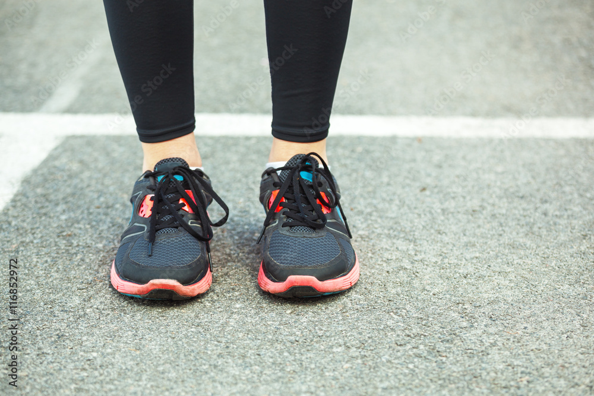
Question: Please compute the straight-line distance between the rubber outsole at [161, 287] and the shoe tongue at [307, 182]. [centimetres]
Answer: 20.0

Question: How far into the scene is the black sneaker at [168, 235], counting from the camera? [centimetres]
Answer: 83.7

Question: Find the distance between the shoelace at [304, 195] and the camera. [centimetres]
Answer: 86.9

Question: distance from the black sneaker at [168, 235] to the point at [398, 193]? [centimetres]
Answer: 36.4

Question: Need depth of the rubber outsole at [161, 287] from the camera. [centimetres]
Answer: 80.2

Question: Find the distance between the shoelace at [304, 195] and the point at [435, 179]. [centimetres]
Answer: 30.6

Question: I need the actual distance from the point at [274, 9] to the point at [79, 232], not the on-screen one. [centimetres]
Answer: 36.6

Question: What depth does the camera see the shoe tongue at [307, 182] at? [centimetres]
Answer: 87.8

